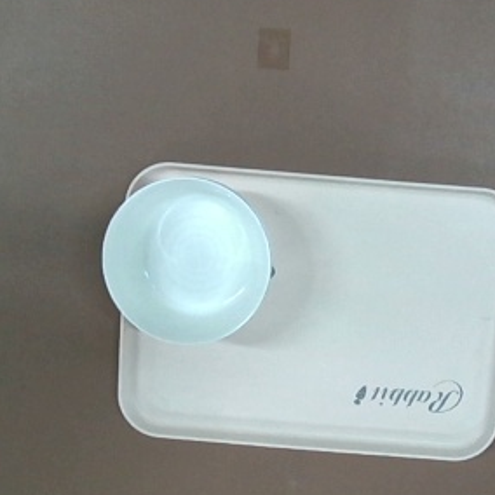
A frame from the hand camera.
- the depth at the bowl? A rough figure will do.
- Approximately 52 centimeters.
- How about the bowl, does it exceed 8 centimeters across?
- Yes.
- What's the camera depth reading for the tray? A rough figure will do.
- Approximately 54 centimeters.
